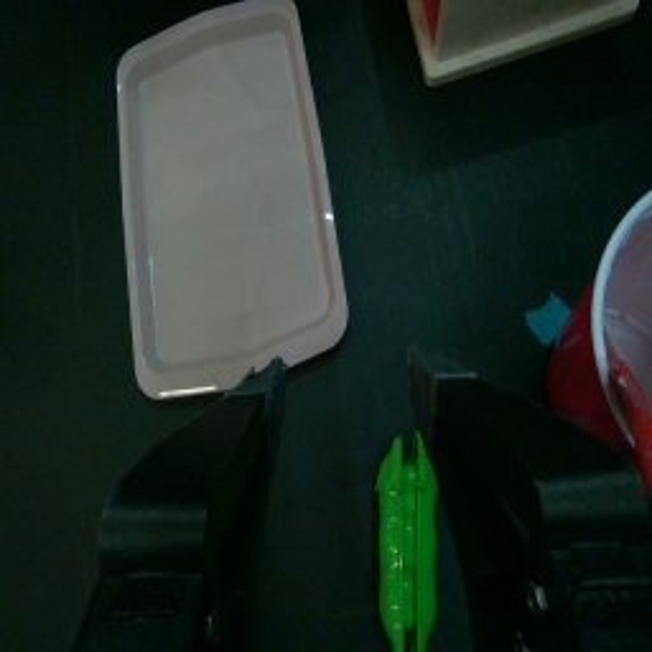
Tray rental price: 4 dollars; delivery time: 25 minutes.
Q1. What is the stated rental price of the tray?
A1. The stated rental price of the tray is 4 dollars.

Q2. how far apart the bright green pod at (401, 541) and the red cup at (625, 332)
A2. Approx. 14.7 centimetres.

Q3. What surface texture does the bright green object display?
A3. Glossy, with rounded bumps

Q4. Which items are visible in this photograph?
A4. A pale rectangular tray, a bright green pod-shaped object, a red container with a white rim, a small blue scrap, part of a wooden object and two black gripper fingers are visible.

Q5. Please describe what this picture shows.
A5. The picture shows a robotic gripper above a dark surface, with a bright green pod-shaped item between its black fingers and a pale tray and a red container nearby.

